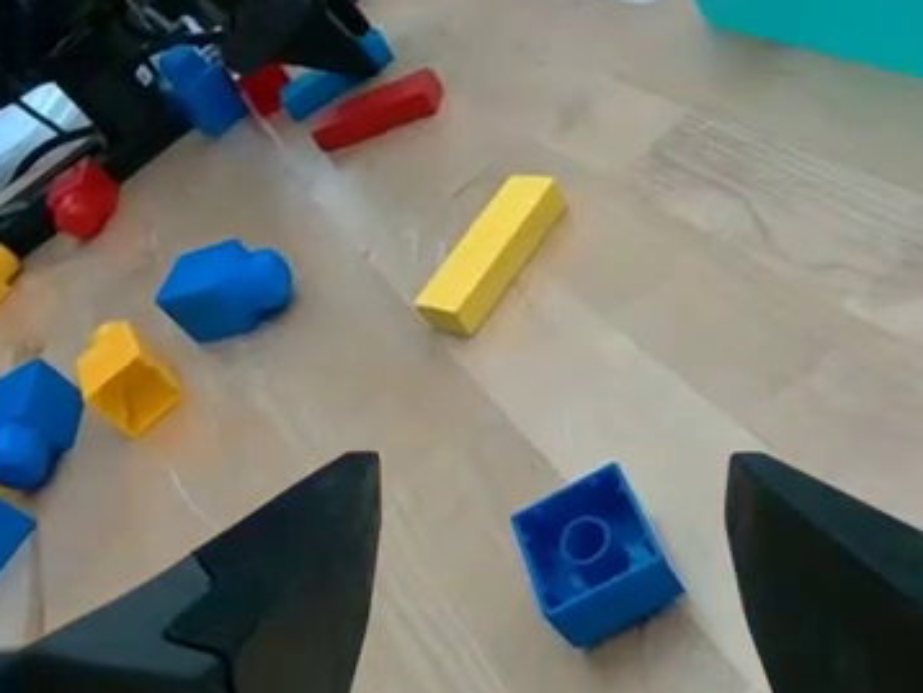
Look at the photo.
**How wide does the small blue cube near (586, 555) measure (centimetres)? Answer in a sentence.**
It measures about 3.3 cm.

